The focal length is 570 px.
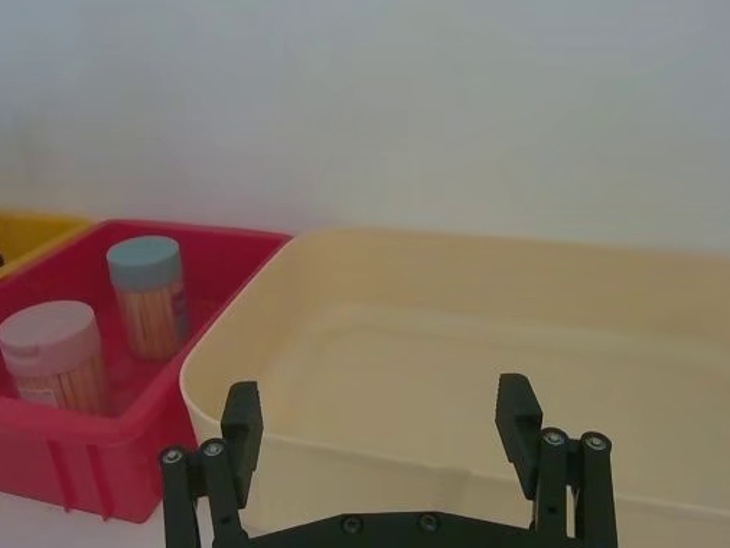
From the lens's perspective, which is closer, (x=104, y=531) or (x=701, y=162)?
(x=104, y=531)

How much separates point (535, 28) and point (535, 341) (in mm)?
224

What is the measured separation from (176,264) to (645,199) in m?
0.338

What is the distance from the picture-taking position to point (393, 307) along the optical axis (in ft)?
1.523

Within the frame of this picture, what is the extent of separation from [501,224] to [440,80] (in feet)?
0.393

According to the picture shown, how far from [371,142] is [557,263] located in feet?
0.559

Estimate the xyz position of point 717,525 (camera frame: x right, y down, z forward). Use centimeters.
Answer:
(12.4, 8.9, 20.0)

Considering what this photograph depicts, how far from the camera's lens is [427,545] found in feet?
0.357

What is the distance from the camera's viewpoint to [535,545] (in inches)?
4.26

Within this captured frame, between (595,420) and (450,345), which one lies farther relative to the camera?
(450,345)

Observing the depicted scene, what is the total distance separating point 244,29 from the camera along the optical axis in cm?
42.3

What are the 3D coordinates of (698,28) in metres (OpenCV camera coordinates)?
(0.205, -0.151, 0.348)

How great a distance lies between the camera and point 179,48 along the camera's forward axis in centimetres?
44.4

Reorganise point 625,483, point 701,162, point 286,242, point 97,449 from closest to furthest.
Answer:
1. point 97,449
2. point 625,483
3. point 701,162
4. point 286,242

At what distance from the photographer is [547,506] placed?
0.431ft

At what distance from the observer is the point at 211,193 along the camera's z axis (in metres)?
0.501

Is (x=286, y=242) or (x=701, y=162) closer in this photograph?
(x=701, y=162)

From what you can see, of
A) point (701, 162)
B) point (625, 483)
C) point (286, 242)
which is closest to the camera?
point (625, 483)

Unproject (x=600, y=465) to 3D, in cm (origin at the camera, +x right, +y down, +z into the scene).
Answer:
(5.8, 4.7, 14.1)

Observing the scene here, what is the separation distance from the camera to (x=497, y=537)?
111 millimetres

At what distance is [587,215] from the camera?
425 mm

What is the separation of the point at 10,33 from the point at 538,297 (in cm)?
49.3

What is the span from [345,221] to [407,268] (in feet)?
0.230
